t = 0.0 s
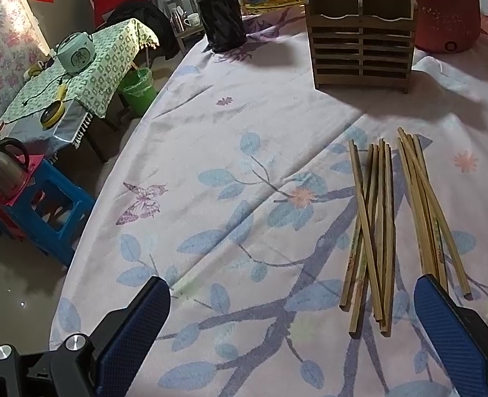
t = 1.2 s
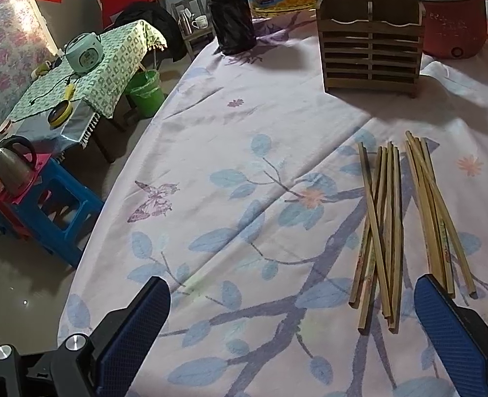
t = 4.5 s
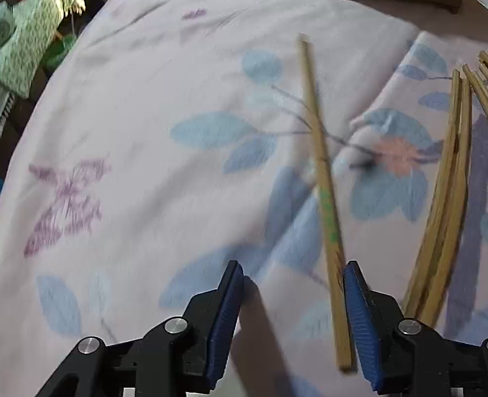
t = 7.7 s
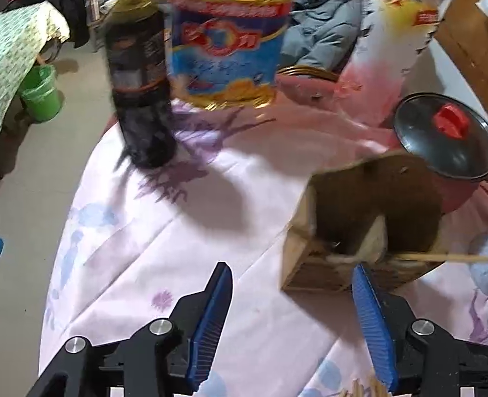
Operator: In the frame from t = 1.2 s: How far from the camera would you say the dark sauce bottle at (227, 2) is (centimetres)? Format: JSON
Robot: {"value_cm": 48.7}
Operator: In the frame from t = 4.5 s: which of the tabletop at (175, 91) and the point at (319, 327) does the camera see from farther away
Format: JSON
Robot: {"value": "tabletop at (175, 91)"}
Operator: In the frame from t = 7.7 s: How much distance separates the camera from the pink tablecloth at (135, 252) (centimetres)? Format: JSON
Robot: {"value_cm": 35.4}
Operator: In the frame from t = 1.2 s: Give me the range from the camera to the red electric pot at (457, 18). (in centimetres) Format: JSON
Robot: {"value_cm": 32.9}
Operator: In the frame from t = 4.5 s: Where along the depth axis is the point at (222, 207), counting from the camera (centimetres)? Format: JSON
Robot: {"value_cm": 14.6}
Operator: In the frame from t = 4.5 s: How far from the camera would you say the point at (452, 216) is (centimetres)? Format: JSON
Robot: {"value_cm": 12.5}
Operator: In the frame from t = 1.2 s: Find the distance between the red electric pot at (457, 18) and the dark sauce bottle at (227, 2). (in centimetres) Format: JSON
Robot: {"value_cm": 41.5}
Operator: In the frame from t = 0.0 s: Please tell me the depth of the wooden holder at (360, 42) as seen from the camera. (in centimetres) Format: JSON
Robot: {"value_cm": 33.3}
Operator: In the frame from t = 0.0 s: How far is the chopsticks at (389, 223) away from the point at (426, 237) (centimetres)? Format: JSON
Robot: {"value_cm": 3.9}
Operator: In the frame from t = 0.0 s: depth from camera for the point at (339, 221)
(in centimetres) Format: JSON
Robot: {"value_cm": 28.4}
